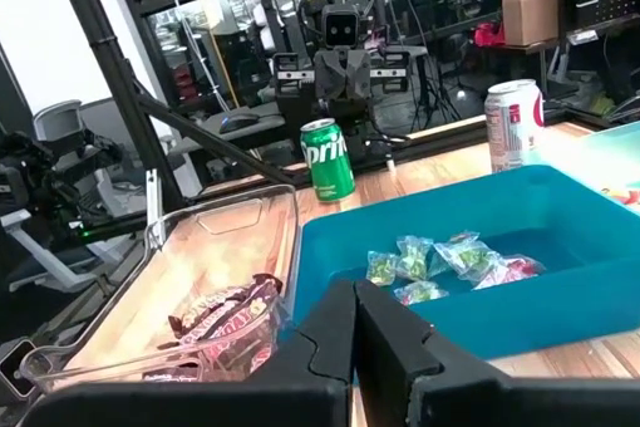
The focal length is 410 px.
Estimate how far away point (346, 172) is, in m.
0.639
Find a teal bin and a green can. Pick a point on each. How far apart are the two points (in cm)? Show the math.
Teal bin: pixel (540, 217), depth ≈ 42.2 cm
Green can: pixel (325, 152), depth ≈ 61.1 cm
Difference across the image ≈ 24.2 cm
Depth difference = 61.1 - 42.2 = 18.9 cm
Total distance = sqrt(difference across the image^2 + depth difference^2) = sqrt(24.2^2 + 18.9^2) = 30.7 cm
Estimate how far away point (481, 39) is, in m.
2.764
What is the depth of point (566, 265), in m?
0.357
